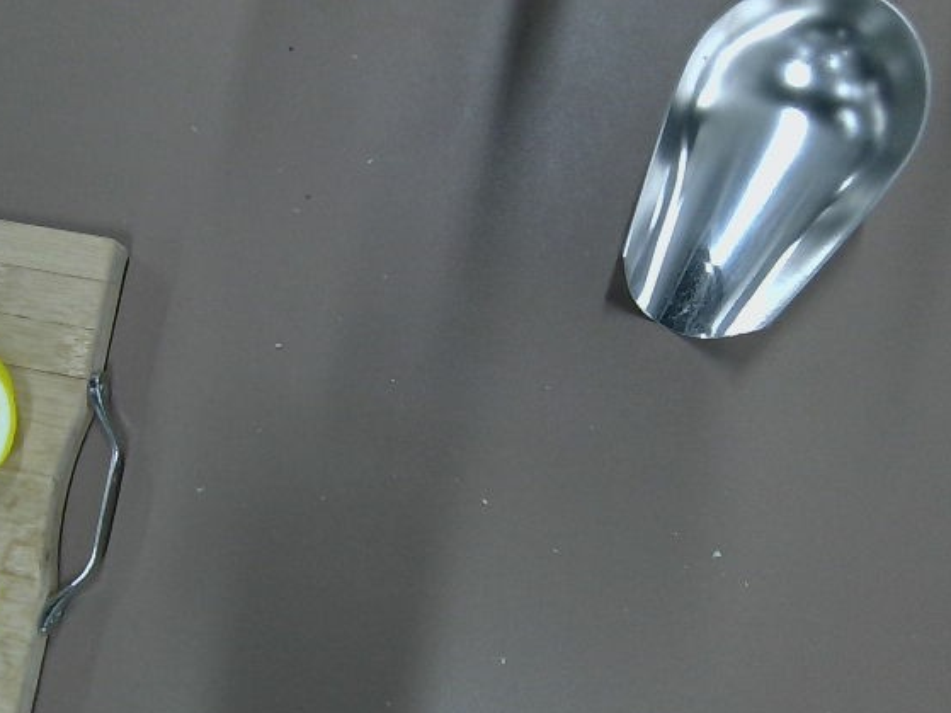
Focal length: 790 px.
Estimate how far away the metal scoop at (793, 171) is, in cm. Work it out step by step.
Real size ≈ 9.2 cm
Edge pixels: (666, 112), (871, 208)
Apparent size = √((871 − 666)² + (208 − 112)²) = 226 px
Depth = focal length × real size ÷ apparent size = 790 × 9.2 ÷ 226 = 32.2 cm
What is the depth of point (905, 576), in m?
0.333
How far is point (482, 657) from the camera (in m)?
0.342
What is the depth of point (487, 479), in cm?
34.9
